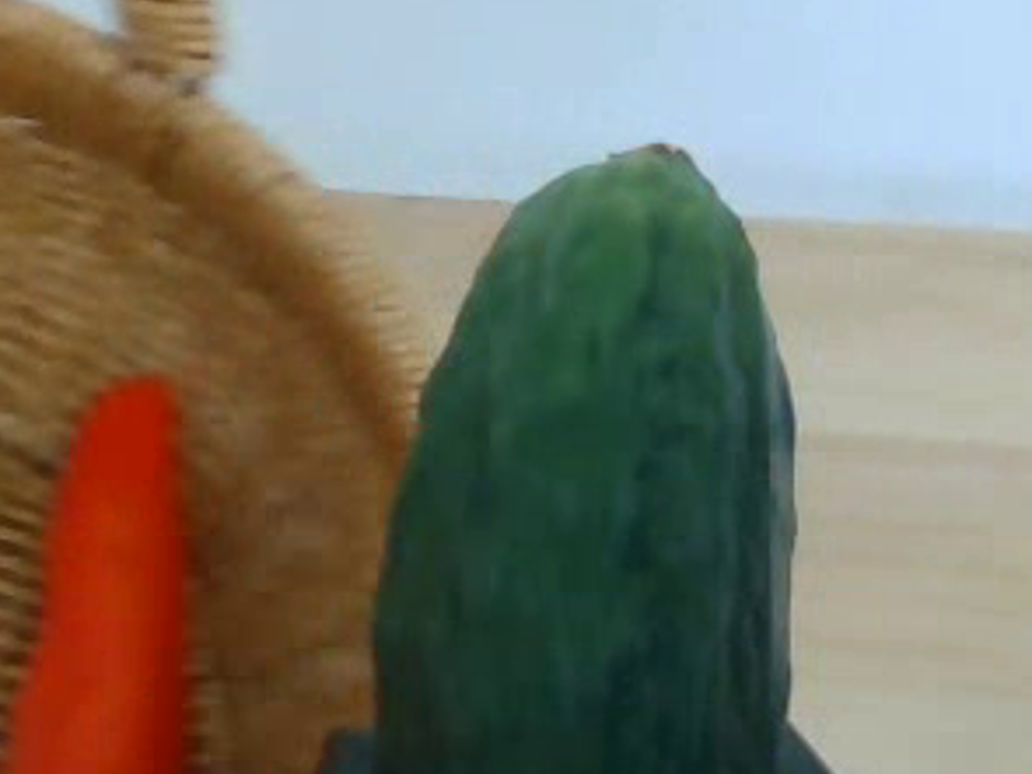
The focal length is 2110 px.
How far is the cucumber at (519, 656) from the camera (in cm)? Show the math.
True span ~ 3.2 cm
Opposite edges: (374, 659), (787, 651)
Apparent span = sqrt((787 - 374)**2 + (659 - 651)**2) = 413 px
Distance from the camera = focal length * true span / apparent span = 2110 * 3.2 / 413 = 16.3 cm
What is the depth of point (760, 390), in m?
0.165
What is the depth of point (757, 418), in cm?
16.3
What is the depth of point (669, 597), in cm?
15.6
